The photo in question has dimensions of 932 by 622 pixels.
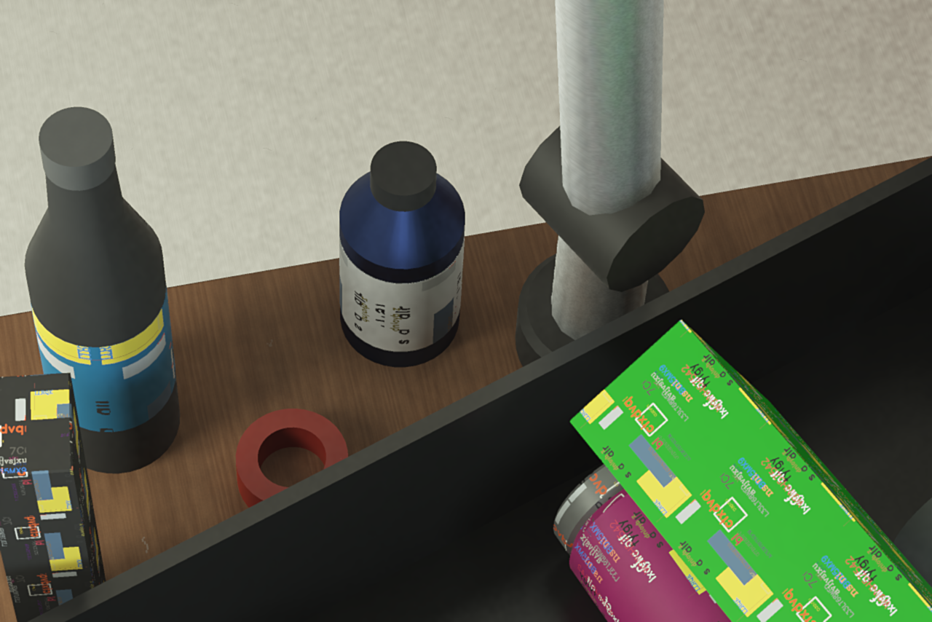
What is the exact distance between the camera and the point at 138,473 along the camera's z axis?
4.317ft

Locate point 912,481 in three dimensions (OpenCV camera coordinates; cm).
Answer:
(21.2, 8.1, 132.4)

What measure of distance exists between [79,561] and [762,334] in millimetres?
347

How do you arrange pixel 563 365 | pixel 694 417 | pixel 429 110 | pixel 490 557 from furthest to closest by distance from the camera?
pixel 429 110 > pixel 490 557 > pixel 563 365 > pixel 694 417

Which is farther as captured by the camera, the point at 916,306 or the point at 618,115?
the point at 916,306

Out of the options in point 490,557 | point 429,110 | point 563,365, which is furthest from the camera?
point 429,110

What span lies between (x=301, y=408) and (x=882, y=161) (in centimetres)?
111.2

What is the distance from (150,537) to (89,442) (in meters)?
0.052

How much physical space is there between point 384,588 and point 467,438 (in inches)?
4.12

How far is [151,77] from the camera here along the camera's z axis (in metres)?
2.370

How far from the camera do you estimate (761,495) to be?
1094mm

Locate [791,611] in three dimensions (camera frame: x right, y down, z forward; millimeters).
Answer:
(125, 115, 1072)

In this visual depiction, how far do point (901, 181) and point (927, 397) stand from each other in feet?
0.422

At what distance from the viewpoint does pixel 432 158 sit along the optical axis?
1.263 meters

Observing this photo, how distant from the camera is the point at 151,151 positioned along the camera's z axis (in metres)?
2.330

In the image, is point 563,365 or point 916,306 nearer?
point 563,365

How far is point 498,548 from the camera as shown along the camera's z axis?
4.258 feet

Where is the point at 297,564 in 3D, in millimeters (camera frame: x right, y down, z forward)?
(-74, 111, 1223)

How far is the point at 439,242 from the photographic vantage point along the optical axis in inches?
50.29

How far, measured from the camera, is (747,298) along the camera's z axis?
1269 millimetres

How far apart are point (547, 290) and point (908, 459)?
18.9 centimetres

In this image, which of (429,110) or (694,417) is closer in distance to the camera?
(694,417)

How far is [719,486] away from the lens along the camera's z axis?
43.46 inches
